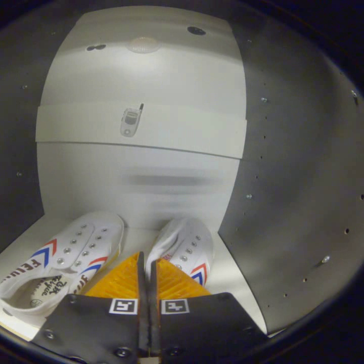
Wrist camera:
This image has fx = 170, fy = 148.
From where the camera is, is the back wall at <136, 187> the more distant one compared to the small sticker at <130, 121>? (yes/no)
Yes.
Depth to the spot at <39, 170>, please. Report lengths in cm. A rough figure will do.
Roughly 20cm.
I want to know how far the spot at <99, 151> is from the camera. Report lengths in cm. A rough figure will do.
Roughly 21cm.
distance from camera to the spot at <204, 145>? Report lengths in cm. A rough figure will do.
Roughly 24cm.
